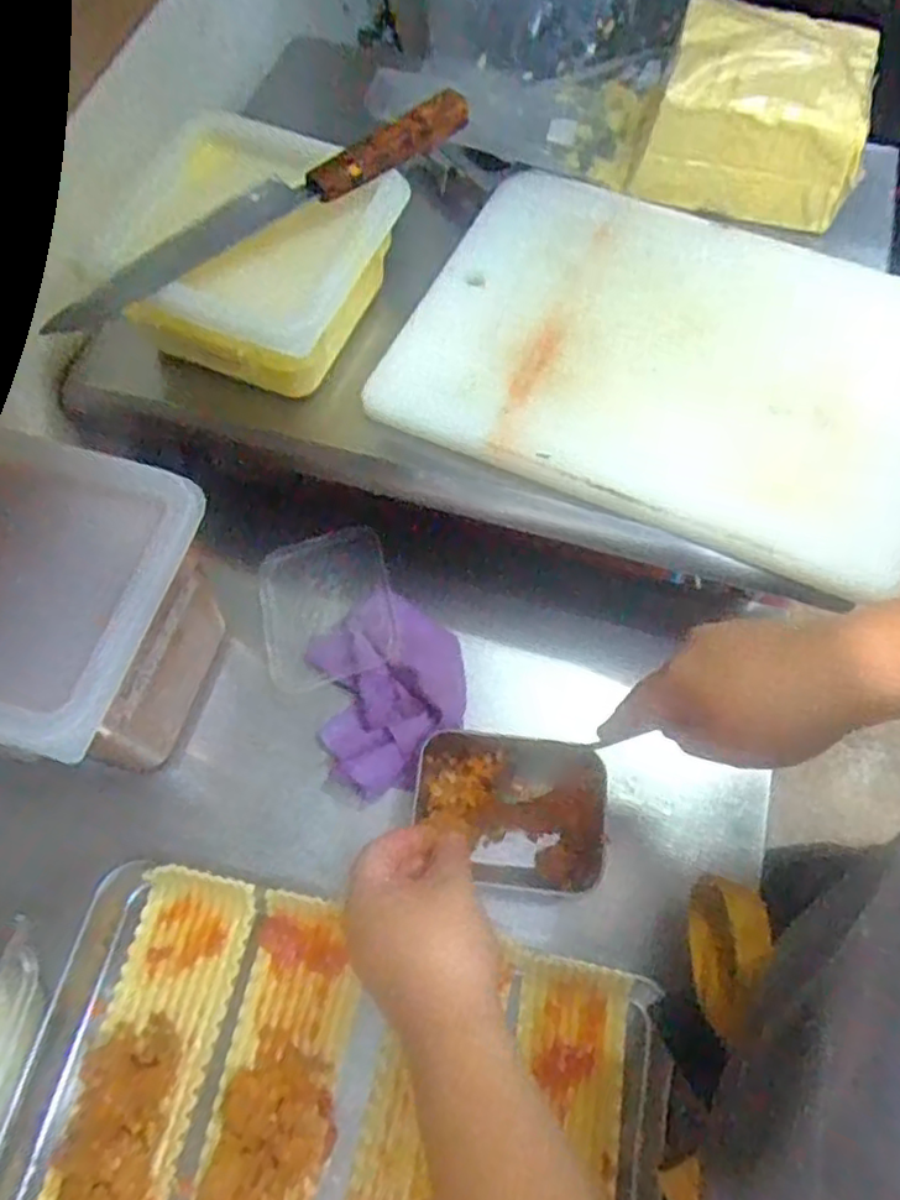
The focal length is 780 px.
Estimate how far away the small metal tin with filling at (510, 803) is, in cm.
57.6
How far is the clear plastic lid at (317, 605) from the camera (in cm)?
64.4
